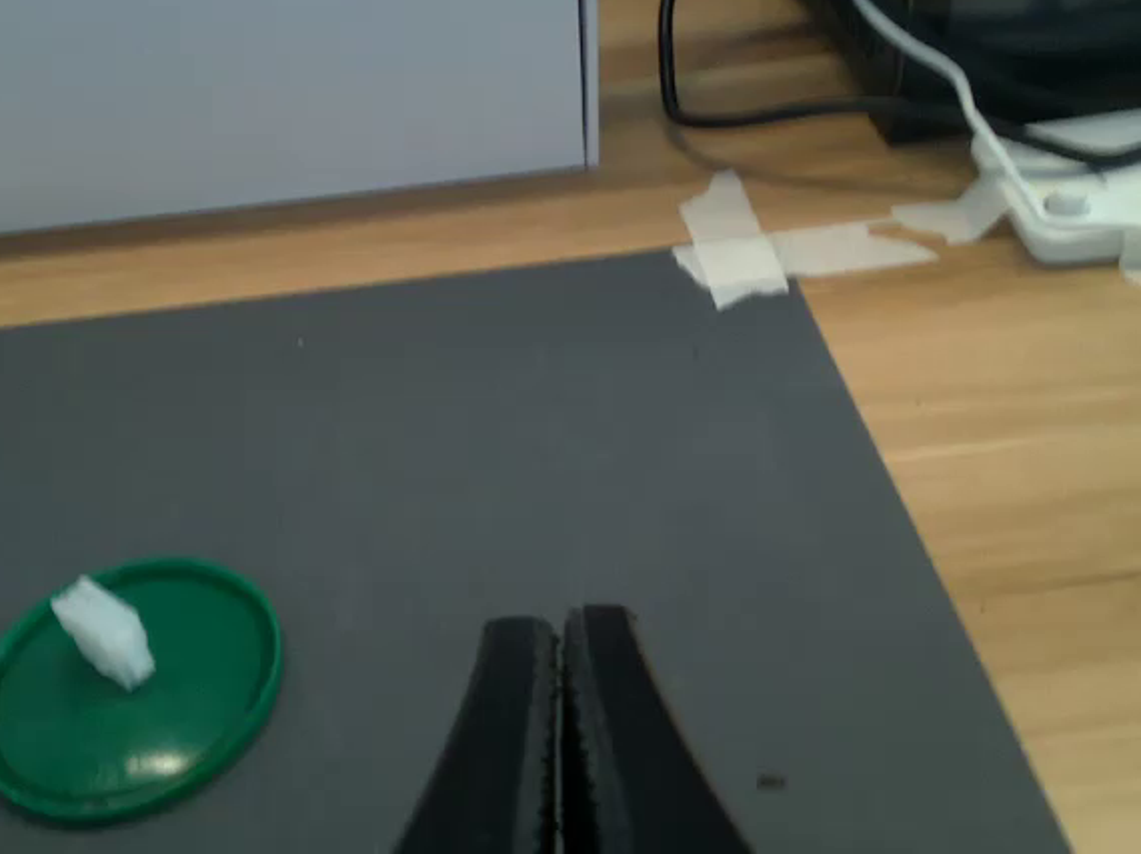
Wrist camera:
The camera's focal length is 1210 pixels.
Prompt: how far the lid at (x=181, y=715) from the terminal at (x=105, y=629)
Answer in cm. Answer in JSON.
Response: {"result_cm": 3.3}

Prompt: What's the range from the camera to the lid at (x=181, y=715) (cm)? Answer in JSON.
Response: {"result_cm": 34.3}

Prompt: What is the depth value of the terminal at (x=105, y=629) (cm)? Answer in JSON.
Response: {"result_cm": 34.8}

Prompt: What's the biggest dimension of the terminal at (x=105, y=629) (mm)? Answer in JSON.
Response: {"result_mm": 35}

